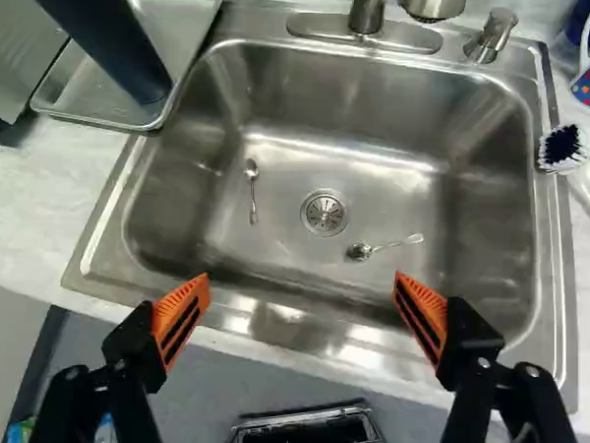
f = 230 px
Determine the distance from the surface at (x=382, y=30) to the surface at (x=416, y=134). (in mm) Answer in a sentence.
The distance separating the surface at (x=382, y=30) and the surface at (x=416, y=134) is roughly 208 millimetres.

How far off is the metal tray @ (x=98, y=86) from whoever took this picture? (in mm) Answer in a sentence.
Looking through the camera, the metal tray @ (x=98, y=86) is about 394 millimetres away.

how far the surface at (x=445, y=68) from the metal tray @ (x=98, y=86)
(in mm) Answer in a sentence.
A string stretched from the surface at (x=445, y=68) to the metal tray @ (x=98, y=86) would measure 578 millimetres.

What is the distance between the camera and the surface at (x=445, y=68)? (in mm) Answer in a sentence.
In this image, the depth of the surface at (x=445, y=68) is roughly 377 millimetres.

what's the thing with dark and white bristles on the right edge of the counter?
it's a scrub brush.

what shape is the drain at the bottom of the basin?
round, like a disc

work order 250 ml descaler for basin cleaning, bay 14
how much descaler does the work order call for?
it calls for 250 ml of descaler.

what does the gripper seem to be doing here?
it looks like it's about to pick up the spoons from the sink.

